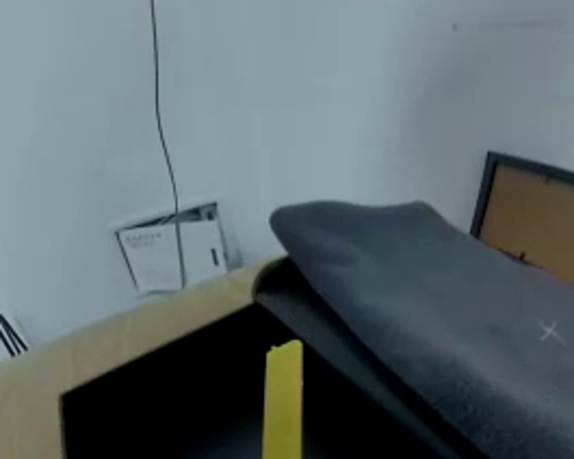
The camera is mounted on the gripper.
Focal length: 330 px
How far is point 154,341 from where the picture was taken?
25.8 centimeters
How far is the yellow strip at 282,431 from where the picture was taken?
9.4 centimeters
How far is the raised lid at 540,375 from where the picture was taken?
8.4 centimeters
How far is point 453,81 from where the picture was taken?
36.1 centimeters
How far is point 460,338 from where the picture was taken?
10.5 centimeters
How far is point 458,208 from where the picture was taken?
38.7 centimeters
